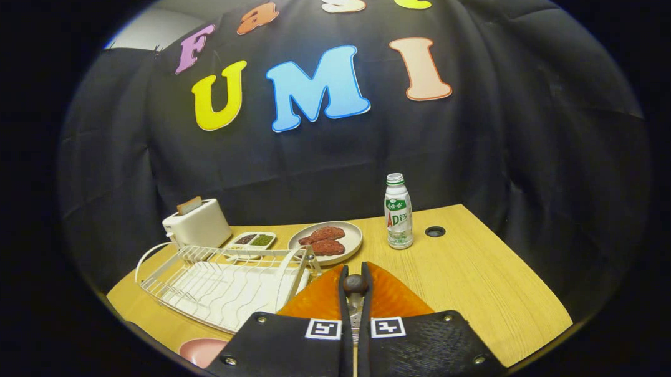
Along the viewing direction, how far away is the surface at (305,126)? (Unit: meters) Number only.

0.644

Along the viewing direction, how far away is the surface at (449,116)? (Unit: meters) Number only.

0.556

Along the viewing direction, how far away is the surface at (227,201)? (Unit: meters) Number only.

0.770

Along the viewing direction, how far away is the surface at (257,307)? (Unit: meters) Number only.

0.309

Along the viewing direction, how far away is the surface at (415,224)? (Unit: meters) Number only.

0.566

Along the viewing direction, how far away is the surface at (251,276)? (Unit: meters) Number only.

0.409

